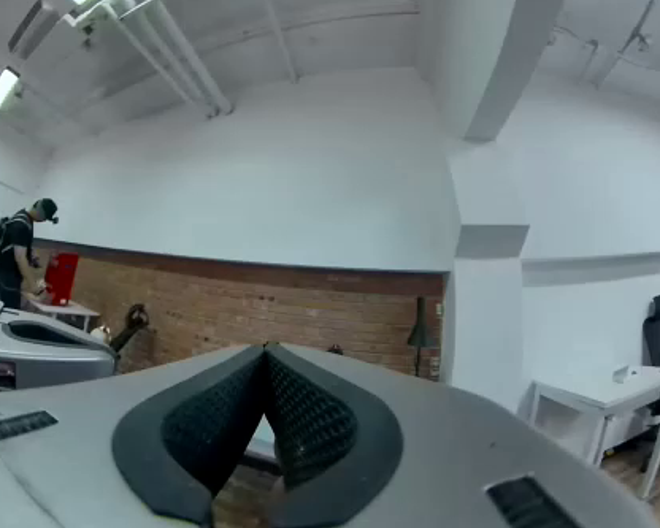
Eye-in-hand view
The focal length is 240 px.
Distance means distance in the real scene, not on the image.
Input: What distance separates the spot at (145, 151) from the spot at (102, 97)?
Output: 107 centimetres
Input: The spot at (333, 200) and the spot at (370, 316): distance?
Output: 75 centimetres
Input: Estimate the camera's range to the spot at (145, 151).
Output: 182 centimetres
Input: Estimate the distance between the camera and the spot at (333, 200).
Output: 150 centimetres
